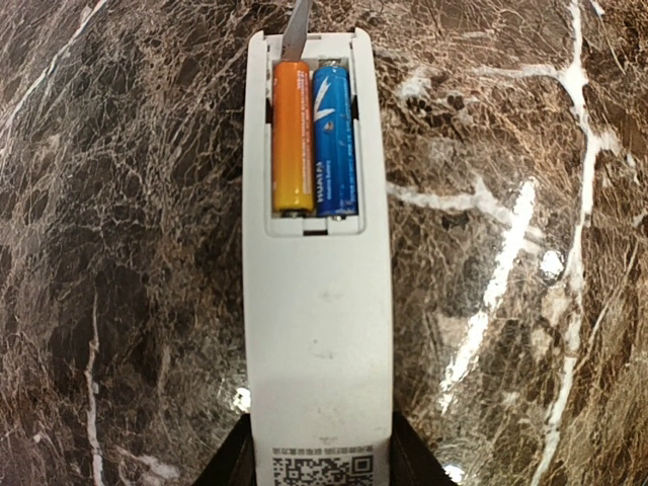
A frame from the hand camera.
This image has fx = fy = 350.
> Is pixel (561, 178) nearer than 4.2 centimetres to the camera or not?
No.
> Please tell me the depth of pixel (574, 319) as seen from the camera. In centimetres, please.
Pixel (574, 319) sits about 9.1 centimetres away.
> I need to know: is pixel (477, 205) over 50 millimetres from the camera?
Yes.
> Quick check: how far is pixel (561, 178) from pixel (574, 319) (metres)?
Around 0.047 metres, point to point.
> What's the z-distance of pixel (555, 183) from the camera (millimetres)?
Roughly 95 millimetres from the viewpoint.
